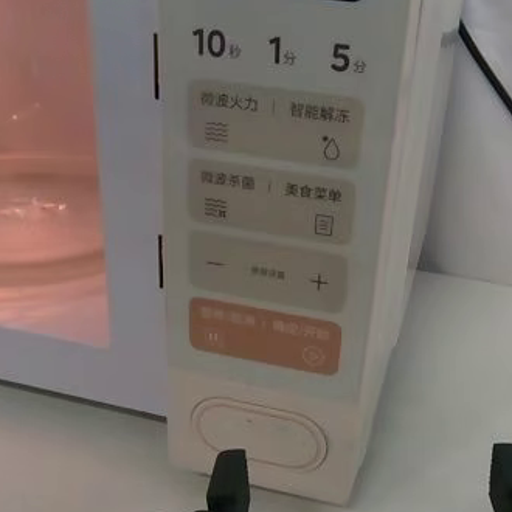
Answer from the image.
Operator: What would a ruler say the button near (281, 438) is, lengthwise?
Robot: 5.6 cm
